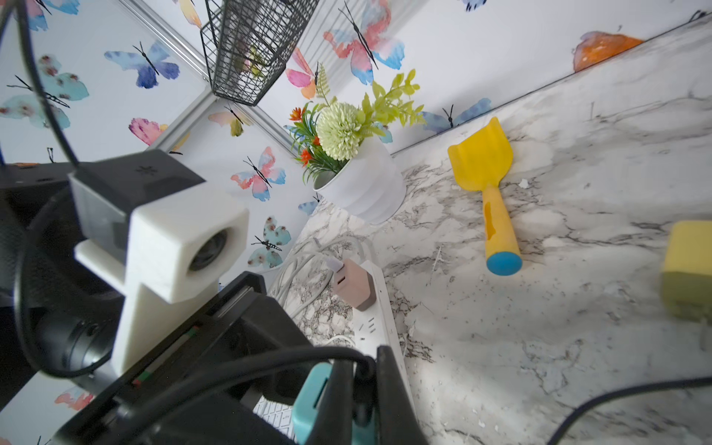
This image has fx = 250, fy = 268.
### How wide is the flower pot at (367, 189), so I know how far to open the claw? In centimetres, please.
10.6 centimetres

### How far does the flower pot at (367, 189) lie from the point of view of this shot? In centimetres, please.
36.6 centimetres

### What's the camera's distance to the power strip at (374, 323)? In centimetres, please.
26.7 centimetres

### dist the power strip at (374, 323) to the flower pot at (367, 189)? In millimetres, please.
176 millimetres

